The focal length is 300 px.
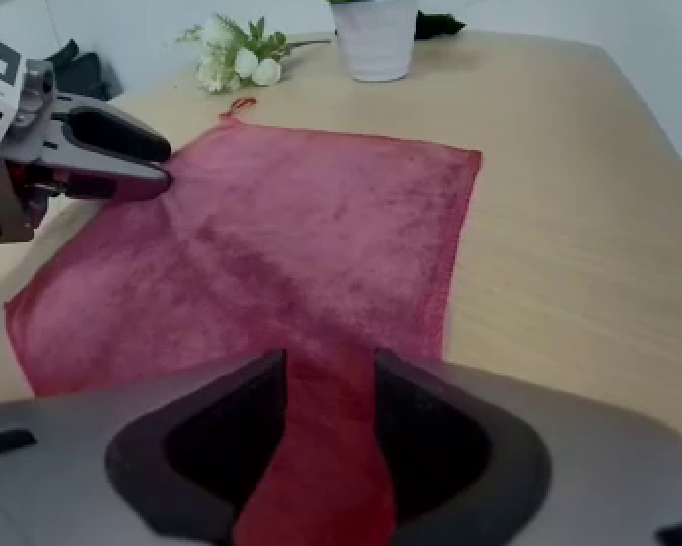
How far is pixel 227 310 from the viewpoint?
0.149m

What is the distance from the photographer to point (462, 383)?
8.0 centimetres

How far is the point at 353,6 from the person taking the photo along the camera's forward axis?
0.767ft

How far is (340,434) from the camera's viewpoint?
122 millimetres

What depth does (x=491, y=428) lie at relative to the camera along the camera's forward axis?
6.0cm

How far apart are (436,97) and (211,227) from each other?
0.840 feet

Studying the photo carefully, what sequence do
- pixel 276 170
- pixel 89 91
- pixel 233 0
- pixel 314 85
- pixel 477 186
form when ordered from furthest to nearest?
pixel 89 91 > pixel 233 0 > pixel 314 85 > pixel 276 170 > pixel 477 186

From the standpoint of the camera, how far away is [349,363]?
13.6 centimetres

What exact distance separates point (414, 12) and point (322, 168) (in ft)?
0.790

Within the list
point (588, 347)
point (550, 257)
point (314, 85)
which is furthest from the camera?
point (314, 85)

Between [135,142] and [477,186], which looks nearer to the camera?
[477,186]

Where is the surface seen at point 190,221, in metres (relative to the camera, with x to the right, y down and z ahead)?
(-0.104, -0.032, 0.190)

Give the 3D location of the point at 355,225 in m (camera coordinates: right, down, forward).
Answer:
(0.008, -0.026, 0.166)

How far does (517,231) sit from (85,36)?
7.702 ft

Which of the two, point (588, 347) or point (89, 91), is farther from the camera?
point (89, 91)

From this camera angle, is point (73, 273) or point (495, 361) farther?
point (73, 273)

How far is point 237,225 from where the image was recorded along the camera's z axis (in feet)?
0.545

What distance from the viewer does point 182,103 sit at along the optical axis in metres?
0.376

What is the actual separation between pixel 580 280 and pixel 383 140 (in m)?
0.170

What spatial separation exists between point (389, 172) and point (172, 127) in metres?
0.302

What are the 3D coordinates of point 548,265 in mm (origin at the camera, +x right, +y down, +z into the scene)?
(105, 0, 136)

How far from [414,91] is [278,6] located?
68.5 cm

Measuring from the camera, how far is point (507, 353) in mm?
116
